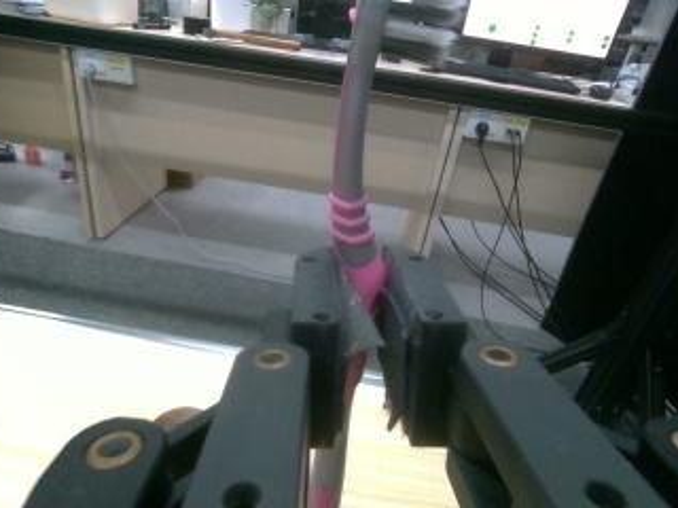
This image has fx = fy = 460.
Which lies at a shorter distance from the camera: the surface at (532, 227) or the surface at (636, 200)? Out of the surface at (532, 227) and the surface at (636, 200), closest to the camera is the surface at (636, 200).
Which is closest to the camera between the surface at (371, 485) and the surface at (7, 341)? In the depth comparison of the surface at (371, 485) and the surface at (7, 341), the closer one is the surface at (371, 485).
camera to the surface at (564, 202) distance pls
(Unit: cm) The distance from the camera to the surface at (564, 202) is 139.0 cm.
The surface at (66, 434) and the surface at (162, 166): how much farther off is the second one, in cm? With the surface at (66, 434) set to zero depth, the surface at (162, 166) sits at 125.7 cm.
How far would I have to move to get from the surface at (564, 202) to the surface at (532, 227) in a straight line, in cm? The surface at (564, 202) and the surface at (532, 227) are 11.5 cm apart.
